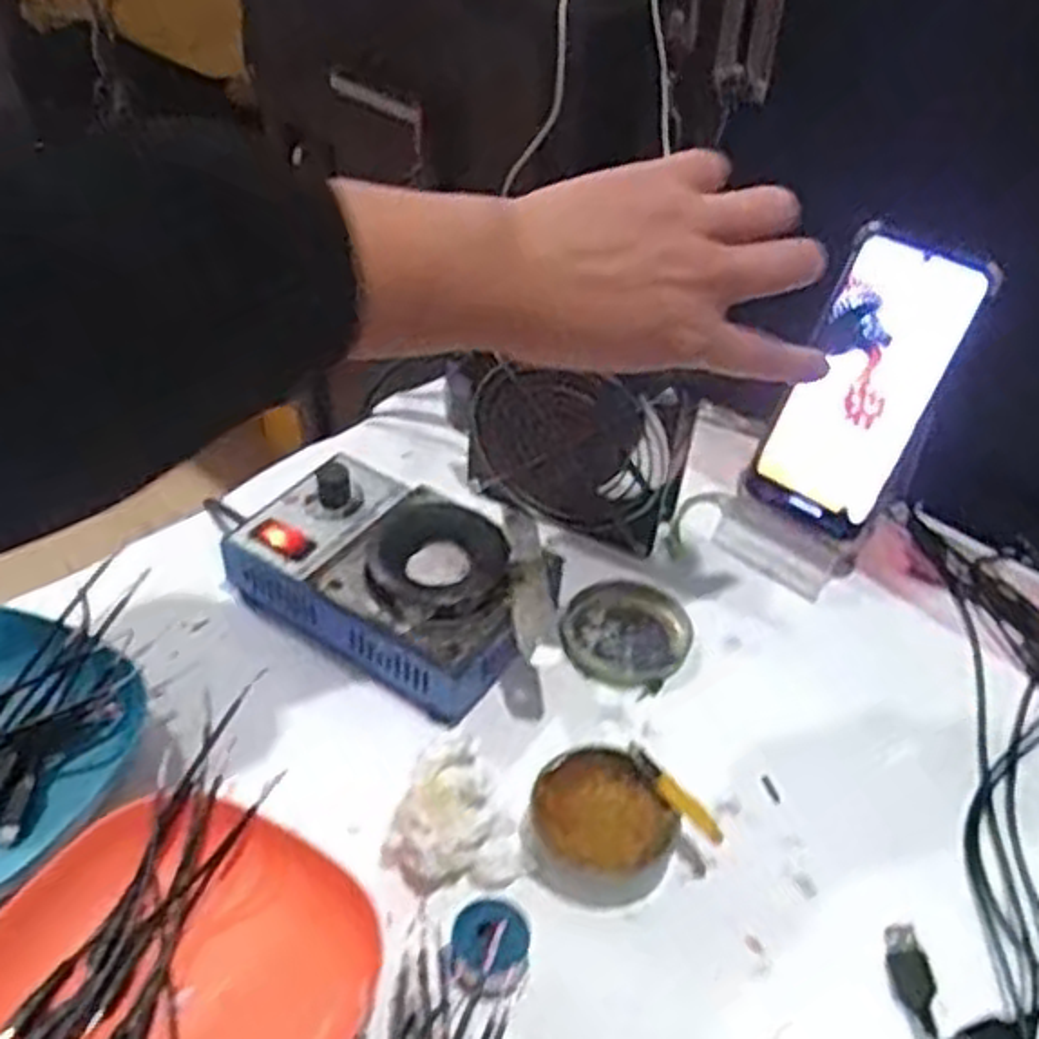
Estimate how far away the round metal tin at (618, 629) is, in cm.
56.9
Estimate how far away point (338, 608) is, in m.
0.520
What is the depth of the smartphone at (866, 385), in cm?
58.8
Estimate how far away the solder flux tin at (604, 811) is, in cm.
46.6
